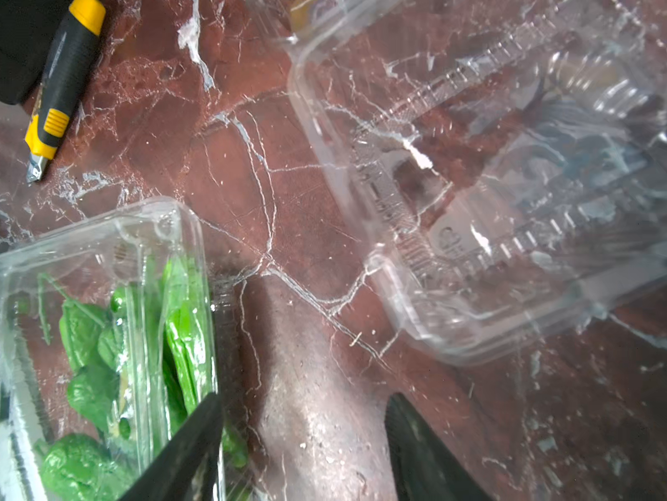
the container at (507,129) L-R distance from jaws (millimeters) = right by 106
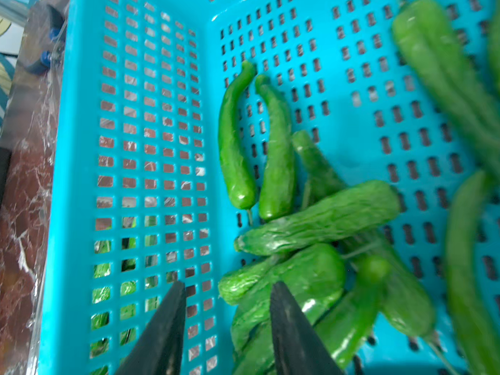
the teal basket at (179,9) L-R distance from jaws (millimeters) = left by 43
